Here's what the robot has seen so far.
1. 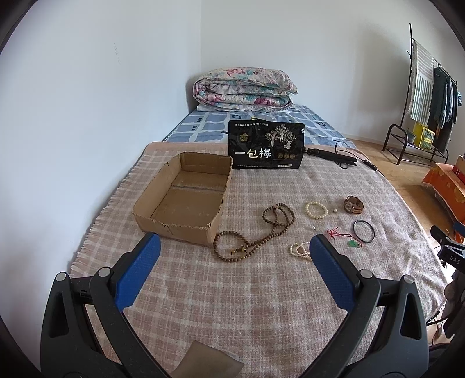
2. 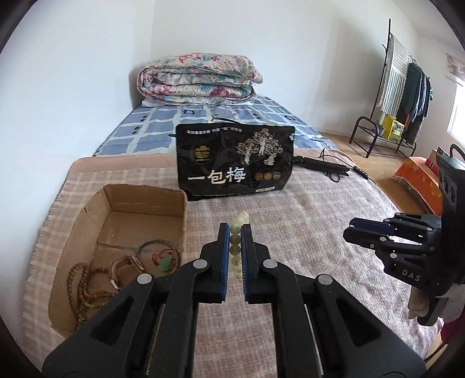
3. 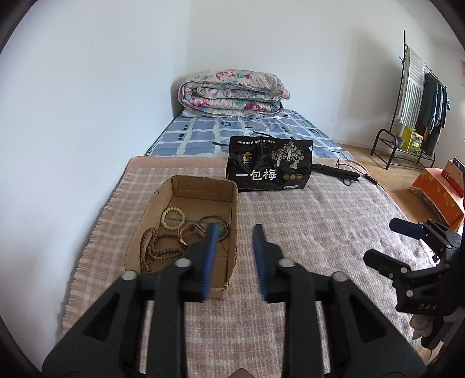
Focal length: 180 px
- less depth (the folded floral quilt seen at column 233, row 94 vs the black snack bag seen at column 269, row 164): The black snack bag.
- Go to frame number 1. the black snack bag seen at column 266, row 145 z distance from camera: 525 mm.
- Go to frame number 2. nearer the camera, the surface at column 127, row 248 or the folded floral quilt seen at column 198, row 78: The surface at column 127, row 248.
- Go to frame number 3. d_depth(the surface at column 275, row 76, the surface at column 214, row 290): 811 mm.
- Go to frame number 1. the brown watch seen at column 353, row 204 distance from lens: 416 mm.
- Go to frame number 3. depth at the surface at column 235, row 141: 423 mm.
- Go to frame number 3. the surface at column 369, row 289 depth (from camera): 240 mm.
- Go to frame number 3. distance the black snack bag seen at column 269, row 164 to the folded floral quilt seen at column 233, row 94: 806 mm.
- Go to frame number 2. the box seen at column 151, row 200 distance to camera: 287 mm.
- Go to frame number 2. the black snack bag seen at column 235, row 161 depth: 338 mm.
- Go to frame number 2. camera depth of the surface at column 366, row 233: 142 mm.
